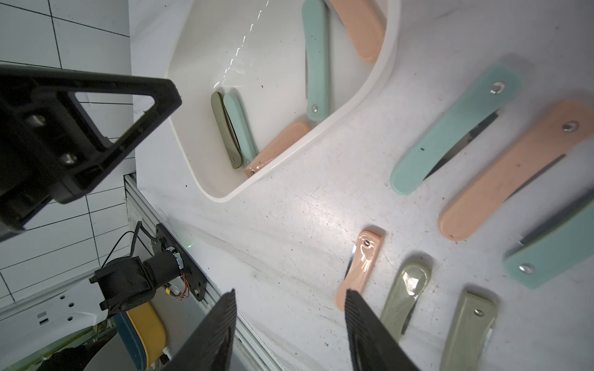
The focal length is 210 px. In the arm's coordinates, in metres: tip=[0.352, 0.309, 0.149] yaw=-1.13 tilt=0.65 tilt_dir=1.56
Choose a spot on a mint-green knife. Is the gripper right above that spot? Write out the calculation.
Mint-green knife: at (496, 88)
Spot straight below the gripper: (367, 217)
Gap right in the image: about 0.074 m
Gap up in the image: about 0.099 m
Image right, in the arm's axes = (cos(yaw), sin(yaw)) = (cos(-1.13), sin(-1.13)) = (0.427, -0.904)
Image up, in the arm's axes = (-sin(yaw), cos(yaw)) = (0.904, 0.427)
Move = gap right * image right + gap up * image up = 0.074 * (0.427, -0.904) + 0.099 * (0.904, 0.427) = (0.121, -0.025) m
New position = tip + move = (0.352, 0.309) + (0.121, -0.025) = (0.473, 0.284) m
Distance to move = sqrt(0.121^2 + (-0.025)^2) = 0.124 m
Lined up (within 0.02 m)? 0.124 >= 0.02, so no
